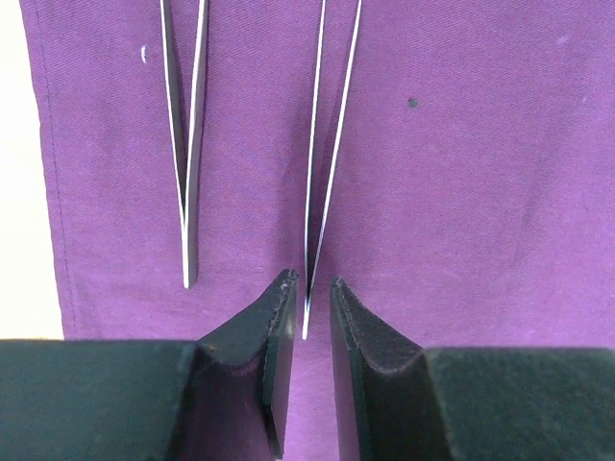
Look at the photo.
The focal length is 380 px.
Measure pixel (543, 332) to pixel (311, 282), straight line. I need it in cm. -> 10.1 cm
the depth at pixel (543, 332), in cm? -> 15.8 cm
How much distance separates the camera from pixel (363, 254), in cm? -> 15.2 cm
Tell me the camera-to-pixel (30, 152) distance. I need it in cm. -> 14.9 cm
